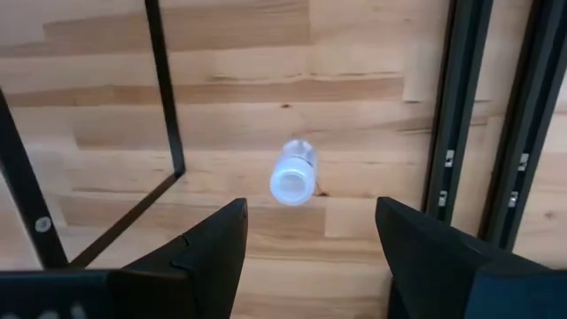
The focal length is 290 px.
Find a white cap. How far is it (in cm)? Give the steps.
Location: (292, 181)
Opposite edges: (292, 157), (292, 205)
Size in pixels = 205 − 157 = 48 px
Physical size ≈ 3.4 cm
Distance = focal length × physical size / size in pixels = 290 × 3.4 / 48 = 20.5 cm
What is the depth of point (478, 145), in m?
0.235
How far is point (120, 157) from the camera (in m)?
0.282
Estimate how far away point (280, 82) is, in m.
0.242
